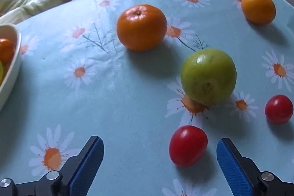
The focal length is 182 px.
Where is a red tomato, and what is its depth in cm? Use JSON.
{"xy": [188, 149], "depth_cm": 13.4}
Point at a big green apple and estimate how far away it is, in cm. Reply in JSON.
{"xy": [208, 76], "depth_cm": 14.5}
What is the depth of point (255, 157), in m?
0.151
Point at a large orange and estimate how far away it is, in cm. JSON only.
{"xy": [142, 27], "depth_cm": 17.8}
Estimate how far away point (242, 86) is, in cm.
19.2
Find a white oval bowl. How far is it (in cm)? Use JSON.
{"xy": [12, 64], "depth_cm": 15.5}
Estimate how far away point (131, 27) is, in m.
0.179
